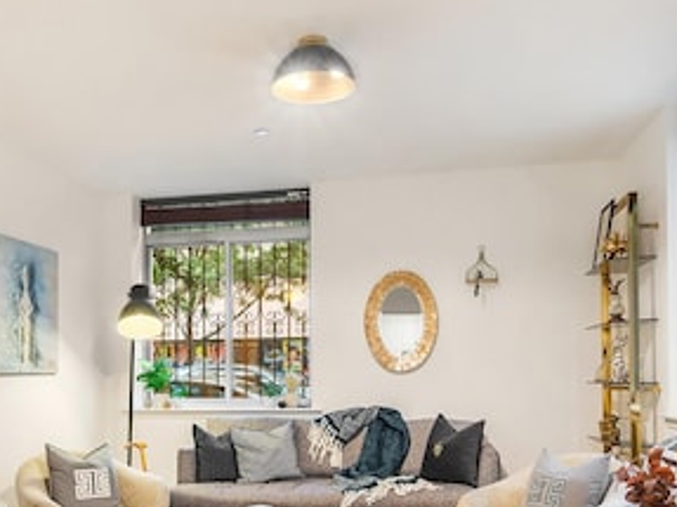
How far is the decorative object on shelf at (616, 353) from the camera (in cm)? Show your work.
Opposite edges: (618, 329), (618, 384)
True size ≈ 34.6 cm
Apparent size = 384 - 329 = 55 px
Focal length ≈ 800 px
Depth = focal length · true size / apparent size = 800 · 34.6 / 55 = 503.3 cm
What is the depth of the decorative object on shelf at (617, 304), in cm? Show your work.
Opposite edges: (616, 279), (617, 324)
True size ≈ 28.3 cm
Apparent size = √((617 - 616)² + (324 - 279)²) = 45 px
Depth = focal length · true size / apparent size = 800 · 28.3 / 45 = 503.1 cm
